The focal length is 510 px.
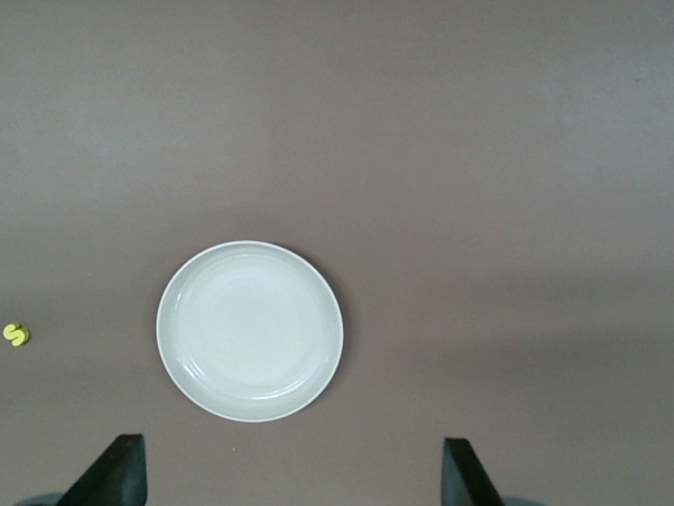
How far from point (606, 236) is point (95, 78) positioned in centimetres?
56.1

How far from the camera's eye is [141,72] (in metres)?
0.522

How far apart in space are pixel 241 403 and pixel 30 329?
25.4cm

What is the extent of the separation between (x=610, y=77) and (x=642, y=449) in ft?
1.340

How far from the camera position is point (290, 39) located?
0.515 metres

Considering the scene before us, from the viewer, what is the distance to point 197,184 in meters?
0.536

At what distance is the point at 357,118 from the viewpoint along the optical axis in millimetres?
524

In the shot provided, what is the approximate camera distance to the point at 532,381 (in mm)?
556

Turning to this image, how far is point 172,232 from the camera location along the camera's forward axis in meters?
0.543

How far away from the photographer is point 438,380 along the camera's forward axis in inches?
21.97

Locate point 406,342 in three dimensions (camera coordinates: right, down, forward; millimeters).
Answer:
(76, 98, 553)

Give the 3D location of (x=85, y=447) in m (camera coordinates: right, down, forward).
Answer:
(-0.295, 0.229, 0.578)

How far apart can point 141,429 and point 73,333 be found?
0.135 meters

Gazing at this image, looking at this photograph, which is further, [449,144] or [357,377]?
[357,377]

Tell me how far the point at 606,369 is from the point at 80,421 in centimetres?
60.0

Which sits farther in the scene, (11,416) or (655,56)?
(11,416)

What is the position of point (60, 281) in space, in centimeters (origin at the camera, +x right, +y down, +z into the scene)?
(-30.7, 3.1, 55.3)

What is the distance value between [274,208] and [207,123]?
0.366ft

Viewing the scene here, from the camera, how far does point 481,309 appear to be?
1.795ft

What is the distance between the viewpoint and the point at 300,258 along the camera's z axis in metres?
0.523
